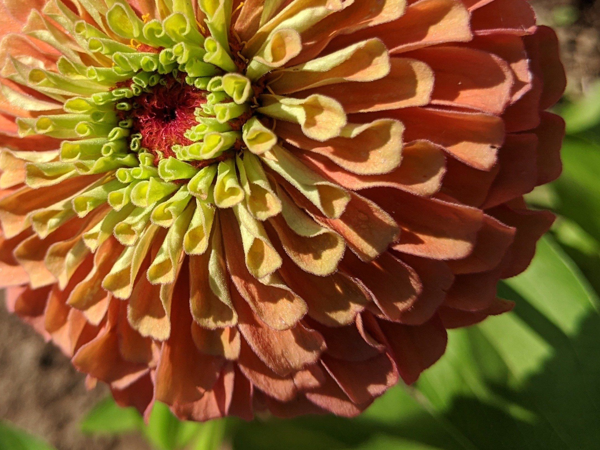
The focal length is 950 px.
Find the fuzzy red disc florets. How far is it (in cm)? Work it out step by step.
Pixel: (166, 115)
Endpoints: (140, 145), (191, 85)
Span in pixels = sqrt((191 - 140)^2 + (145 - 85)^2) = 79 px
True span ≈ 1.1 cm
Depth = focal length * true span / span in pixels = 950 * 1.1 / 79 = 13.2 cm
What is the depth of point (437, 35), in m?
0.115
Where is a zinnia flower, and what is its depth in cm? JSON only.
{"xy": [256, 116], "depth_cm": 12.6}
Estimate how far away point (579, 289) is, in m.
0.154
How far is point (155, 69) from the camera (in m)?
0.127
